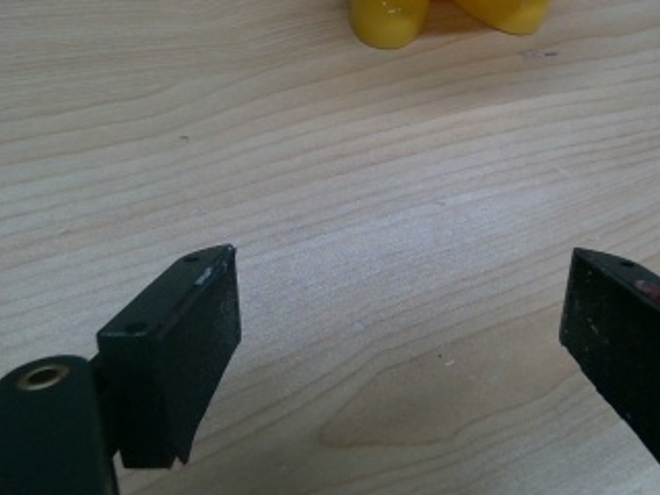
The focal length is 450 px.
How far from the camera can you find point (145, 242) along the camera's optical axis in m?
0.14

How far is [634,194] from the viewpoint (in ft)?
0.51

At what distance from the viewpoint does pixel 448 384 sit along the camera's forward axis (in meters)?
0.12

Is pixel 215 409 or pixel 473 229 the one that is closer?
pixel 215 409

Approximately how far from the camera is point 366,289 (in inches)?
5.19

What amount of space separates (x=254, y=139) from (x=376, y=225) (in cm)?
5.2

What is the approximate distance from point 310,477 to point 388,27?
0.523 feet

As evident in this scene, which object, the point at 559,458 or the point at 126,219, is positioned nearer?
the point at 559,458

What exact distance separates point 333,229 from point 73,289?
75mm

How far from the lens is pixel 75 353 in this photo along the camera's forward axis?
0.391ft

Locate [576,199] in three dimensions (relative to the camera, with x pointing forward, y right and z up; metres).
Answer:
(0.152, 0.087, 0.017)

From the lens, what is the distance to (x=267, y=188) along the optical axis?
0.15 meters

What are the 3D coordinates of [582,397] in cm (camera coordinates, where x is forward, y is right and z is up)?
(12.0, 7.1, -4.2)

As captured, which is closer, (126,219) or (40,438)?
(40,438)

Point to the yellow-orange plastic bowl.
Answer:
(508, 11)

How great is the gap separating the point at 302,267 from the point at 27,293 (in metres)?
0.07

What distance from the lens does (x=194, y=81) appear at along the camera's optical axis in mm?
166

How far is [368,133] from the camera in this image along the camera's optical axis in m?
0.16
